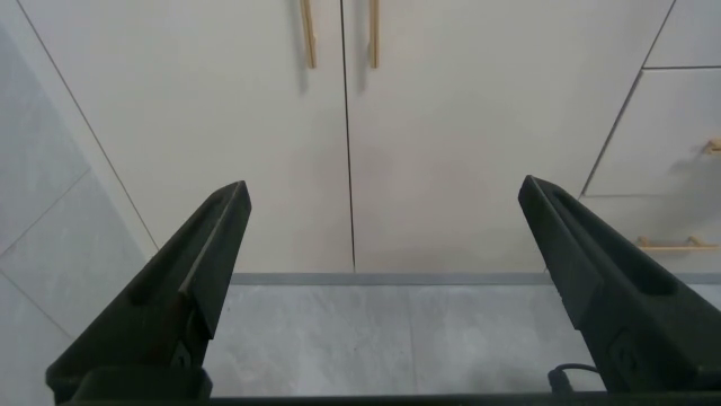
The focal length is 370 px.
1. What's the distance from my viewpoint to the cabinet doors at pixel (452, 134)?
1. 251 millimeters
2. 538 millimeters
2.
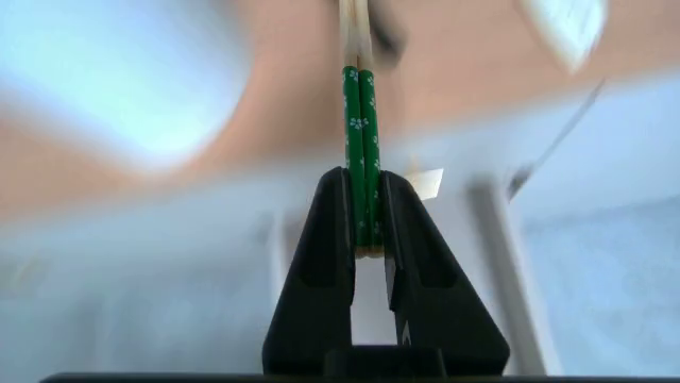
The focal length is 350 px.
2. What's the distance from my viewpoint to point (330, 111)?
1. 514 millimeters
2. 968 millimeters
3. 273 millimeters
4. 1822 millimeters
3.
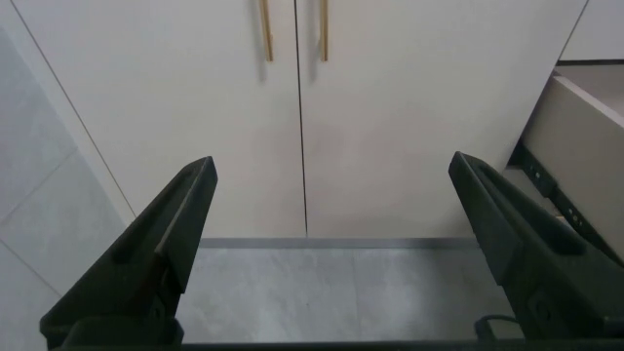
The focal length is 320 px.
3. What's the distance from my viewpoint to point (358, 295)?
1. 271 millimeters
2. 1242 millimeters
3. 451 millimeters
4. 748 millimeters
4.
